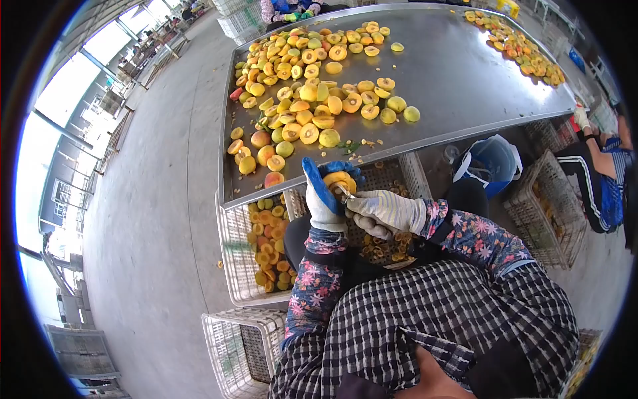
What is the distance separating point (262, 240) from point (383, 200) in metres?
0.837

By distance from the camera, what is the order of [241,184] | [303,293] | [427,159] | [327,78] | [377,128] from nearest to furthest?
[303,293] → [377,128] → [241,184] → [327,78] → [427,159]

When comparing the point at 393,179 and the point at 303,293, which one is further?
the point at 393,179

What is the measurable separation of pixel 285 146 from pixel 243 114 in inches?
14.07

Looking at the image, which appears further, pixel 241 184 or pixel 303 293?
pixel 241 184

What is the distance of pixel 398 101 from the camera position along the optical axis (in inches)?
23.17

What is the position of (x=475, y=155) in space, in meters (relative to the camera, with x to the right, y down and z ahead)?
(0.748, -0.246, 0.822)

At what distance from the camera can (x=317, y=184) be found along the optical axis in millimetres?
356

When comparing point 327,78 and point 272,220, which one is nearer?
point 327,78

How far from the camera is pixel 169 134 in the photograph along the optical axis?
1807mm

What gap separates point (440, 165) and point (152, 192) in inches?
99.17

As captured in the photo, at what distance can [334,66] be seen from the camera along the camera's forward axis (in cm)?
70.8

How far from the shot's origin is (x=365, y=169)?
1.048m

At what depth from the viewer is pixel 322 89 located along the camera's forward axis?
603 millimetres

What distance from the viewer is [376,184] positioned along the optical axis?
999 mm

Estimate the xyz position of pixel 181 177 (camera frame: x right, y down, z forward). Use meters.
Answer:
(-1.284, -0.235, 1.459)

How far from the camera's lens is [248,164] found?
648 mm

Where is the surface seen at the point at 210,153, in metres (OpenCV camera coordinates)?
(-0.903, -0.389, 1.363)

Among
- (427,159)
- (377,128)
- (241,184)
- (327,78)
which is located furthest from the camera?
(427,159)

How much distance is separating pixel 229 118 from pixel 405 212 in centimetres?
83.4

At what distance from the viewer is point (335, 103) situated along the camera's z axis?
0.601 m

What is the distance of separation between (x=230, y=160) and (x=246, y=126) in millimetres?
174

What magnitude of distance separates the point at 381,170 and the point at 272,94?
0.646 meters
